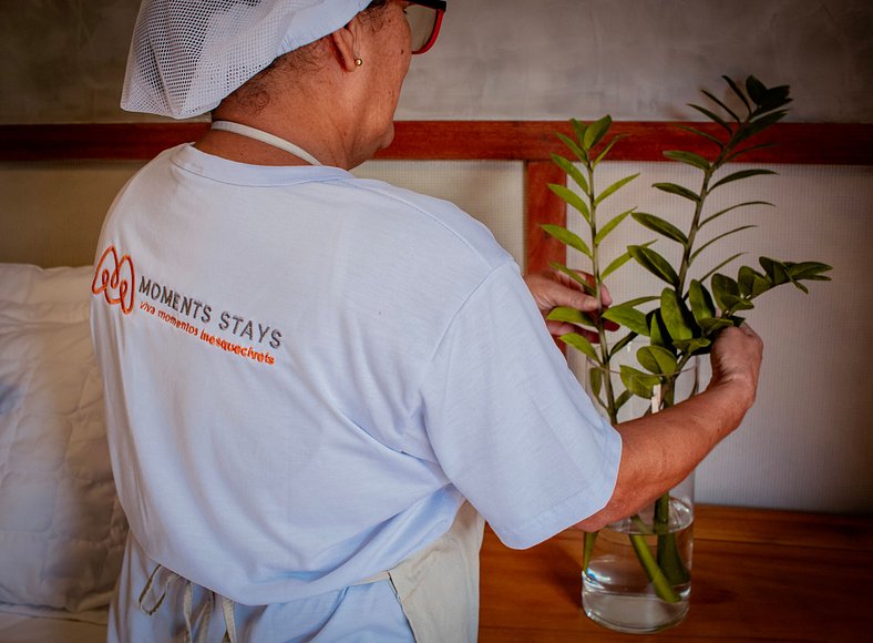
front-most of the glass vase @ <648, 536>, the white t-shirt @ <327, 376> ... white t-shirt
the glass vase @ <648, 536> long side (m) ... 0.30
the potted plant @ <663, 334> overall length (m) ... 0.60
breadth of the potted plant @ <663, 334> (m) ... 0.29
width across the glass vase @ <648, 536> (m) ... 0.11
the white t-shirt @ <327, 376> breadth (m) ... 0.45
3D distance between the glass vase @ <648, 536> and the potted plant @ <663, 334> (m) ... 0.21
